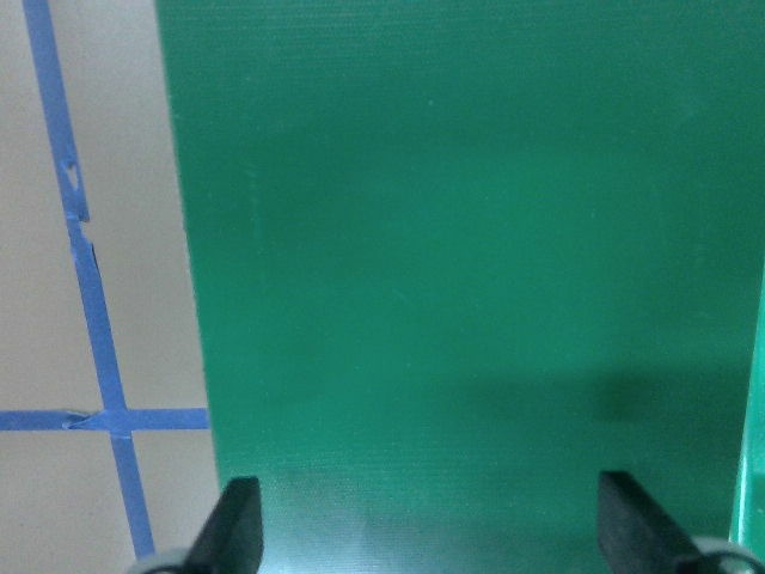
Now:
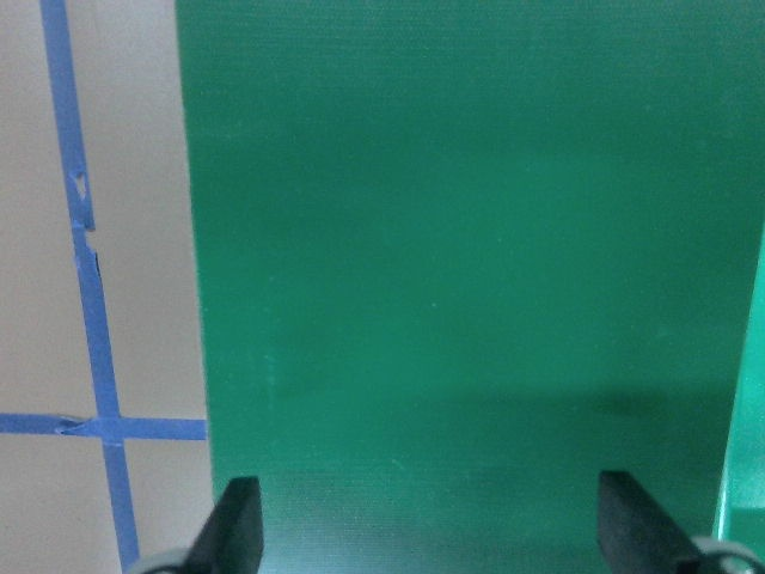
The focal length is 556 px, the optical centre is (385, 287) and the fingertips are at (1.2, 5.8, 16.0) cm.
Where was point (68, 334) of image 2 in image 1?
[69, 328]
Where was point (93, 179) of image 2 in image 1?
[85, 170]
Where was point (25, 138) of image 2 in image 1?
[14, 130]
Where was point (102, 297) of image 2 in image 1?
[101, 288]
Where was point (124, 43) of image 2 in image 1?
[108, 26]
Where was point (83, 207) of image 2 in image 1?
[76, 198]
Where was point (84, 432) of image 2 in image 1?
[91, 426]
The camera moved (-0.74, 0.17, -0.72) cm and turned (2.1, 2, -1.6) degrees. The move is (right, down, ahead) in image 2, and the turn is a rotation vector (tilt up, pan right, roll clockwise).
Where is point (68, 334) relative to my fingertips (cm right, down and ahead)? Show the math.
Match in image 1: (69, 328)
Lens distortion: small
With the camera's turn undone = (69, 328) rotated by (-2.1, -2, 1.6) degrees = (40, 340)
Parallax in x = 40 − 68 = -28 px
Pixels from centre = 40 − 385 = -345 px
Depth = (focal length × move right − pixels from centre × move ahead) / parallax = (556 × (-0.74) − (-345) × (-0.72)) / (-28) = (-411.44 − 248.4) / (-28) = -659.84 / (-28) = 23.6 cm
Right of the camera = (x − centre x) × depth / focal length = (68 − 385) × 23.6 / 556 = -13.5 cm
Down from the camera = (y − centre y) × depth / focal length = (334 − 287) × 23.6 / 556 = 2.0 cm
From the fingertips = (right, down, depth) − fingertips = (-13.5, 2.0, 23.6) − (1.2, 5.8, 16.0) = (-14.7, -3.8, 7.6) cm
Between the fingers? no
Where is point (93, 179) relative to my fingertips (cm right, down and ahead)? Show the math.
Match in image 1: (85, 170)
Lens distortion: small
With the camera's turn undone = (85, 170) rotated by (-2.1, -2, 1.6) degrees = (65, 180)
Parallax in x = 65 − 93 = -28 px
Pixels from centre = 65 − 385 = -320 px
Depth = (focal length × move right − pixels from centre × move ahead) / parallax = (556 × (-0.74) − (-320) × (-0.72)) / (-28) = (-411.44 − 230.4) / (-28) = -641.84 / (-28) = 22.9 cm
Right of the camera = (x − centre x) × depth / focal length = (93 − 385) × 22.9 / 556 = -12.0 cm
Down from the camera = (y − centre y) × depth / focal length = (179 − 287) × 22.9 / 556 = -4.4 cm
From the fingertips = (right, down, depth) − fingertips = (-12.0, -4.4, 22.9) − (1.2, 5.8, 16.0) = (-13.2, -10.2, 6.9) cm
Between the fingers? no
